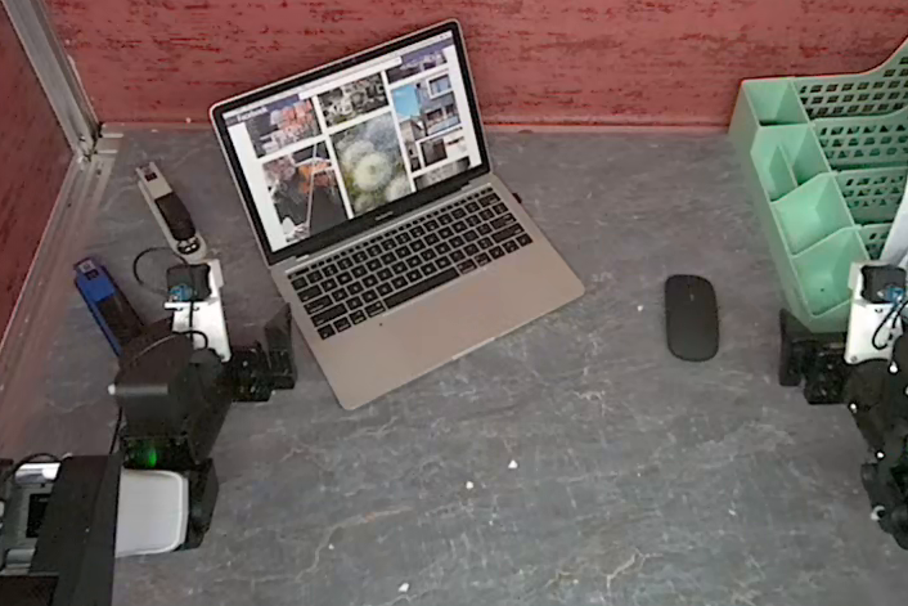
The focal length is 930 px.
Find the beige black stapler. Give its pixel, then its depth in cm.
(176, 229), 106.4 cm
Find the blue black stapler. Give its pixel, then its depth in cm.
(104, 301), 101.6 cm
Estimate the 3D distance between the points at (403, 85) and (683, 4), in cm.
35.1
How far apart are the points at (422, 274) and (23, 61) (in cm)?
56.0
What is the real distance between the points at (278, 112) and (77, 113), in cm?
36.8
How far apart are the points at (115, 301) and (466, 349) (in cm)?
38.8
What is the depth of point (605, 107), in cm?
124.5
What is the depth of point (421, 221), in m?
1.12
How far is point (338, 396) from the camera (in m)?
0.98
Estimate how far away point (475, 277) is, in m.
1.08
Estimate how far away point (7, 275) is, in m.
1.09
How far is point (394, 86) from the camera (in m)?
1.07
